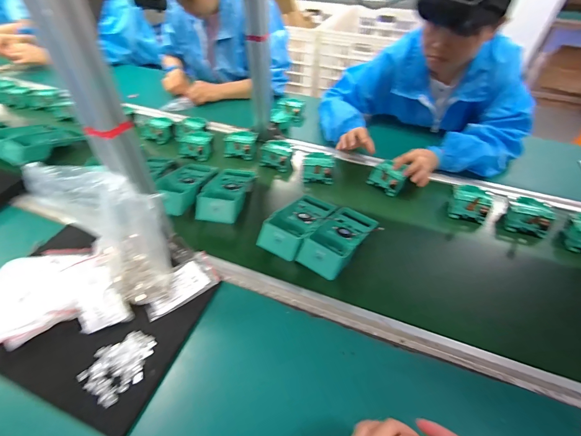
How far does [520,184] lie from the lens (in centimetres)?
89.9

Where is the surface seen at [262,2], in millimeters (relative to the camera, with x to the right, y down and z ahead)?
(-59, -455, 628)

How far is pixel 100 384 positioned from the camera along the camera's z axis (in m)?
0.400

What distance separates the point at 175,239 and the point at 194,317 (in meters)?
0.154

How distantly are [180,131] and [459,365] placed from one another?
0.829 meters

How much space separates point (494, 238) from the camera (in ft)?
1.969

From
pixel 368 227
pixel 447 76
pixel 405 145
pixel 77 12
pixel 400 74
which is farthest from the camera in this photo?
pixel 405 145

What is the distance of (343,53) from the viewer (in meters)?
1.423

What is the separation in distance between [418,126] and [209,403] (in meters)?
0.862

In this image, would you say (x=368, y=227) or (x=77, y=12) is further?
(x=368, y=227)

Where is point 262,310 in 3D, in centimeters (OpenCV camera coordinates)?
(-4.6, 15.1, 48.8)

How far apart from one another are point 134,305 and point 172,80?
0.817 meters

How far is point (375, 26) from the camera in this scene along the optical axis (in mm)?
1830

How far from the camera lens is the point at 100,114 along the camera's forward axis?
1.199ft

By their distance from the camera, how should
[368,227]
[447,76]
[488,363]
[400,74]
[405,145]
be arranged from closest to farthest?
1. [488,363]
2. [368,227]
3. [447,76]
4. [400,74]
5. [405,145]

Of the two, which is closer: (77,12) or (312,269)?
(77,12)

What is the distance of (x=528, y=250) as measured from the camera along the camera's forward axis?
1.916ft

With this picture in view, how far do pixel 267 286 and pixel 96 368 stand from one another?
0.877ft

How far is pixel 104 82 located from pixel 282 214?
35.2 centimetres

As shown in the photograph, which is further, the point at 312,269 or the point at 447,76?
the point at 447,76

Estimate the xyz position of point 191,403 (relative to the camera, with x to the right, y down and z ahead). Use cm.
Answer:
(-13.3, 24.9, 40.0)

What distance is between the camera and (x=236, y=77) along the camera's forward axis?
1.032 m

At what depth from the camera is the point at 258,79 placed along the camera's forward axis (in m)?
0.744
